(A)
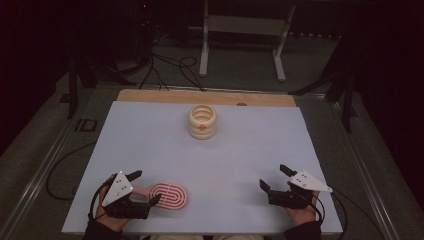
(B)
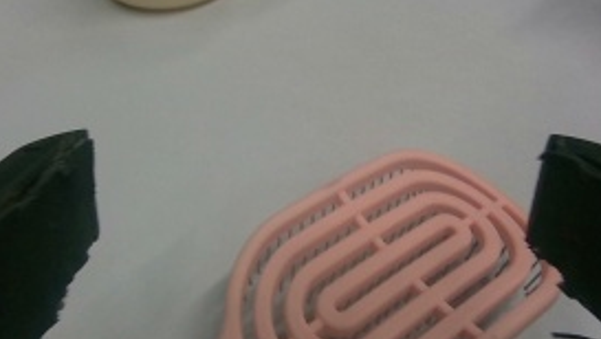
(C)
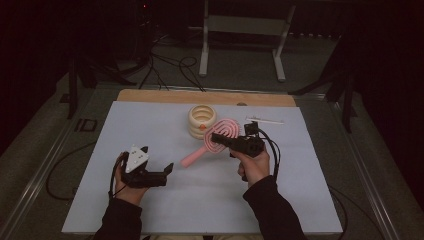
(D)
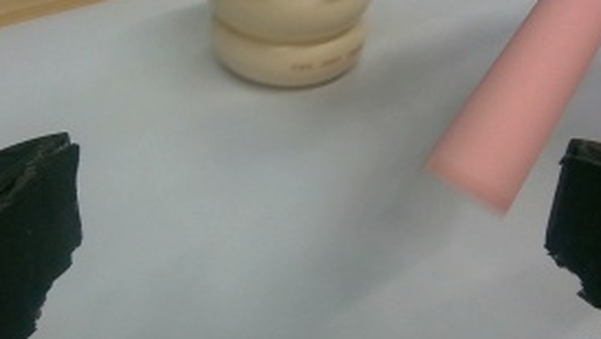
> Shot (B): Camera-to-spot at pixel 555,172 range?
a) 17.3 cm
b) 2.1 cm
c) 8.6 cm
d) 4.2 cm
c) 8.6 cm
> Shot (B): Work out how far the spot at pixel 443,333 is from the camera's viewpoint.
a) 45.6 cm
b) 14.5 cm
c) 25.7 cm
b) 14.5 cm
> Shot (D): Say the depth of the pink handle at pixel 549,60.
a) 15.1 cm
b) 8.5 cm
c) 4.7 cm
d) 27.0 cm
a) 15.1 cm
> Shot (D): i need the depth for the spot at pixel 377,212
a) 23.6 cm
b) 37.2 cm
a) 23.6 cm
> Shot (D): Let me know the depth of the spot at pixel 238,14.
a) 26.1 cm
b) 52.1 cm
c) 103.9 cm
a) 26.1 cm
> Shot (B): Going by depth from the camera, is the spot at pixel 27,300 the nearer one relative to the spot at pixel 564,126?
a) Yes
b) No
a) Yes
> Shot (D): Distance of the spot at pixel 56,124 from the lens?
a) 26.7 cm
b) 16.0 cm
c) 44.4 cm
a) 26.7 cm
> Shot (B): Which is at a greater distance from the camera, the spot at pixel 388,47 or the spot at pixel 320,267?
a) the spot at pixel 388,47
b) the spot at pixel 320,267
a) the spot at pixel 388,47
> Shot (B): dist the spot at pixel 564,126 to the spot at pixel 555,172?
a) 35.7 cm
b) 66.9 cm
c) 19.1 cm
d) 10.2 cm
c) 19.1 cm
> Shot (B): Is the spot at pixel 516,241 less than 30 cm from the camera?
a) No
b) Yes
b) Yes
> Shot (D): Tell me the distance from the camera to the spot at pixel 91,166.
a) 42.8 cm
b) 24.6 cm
b) 24.6 cm
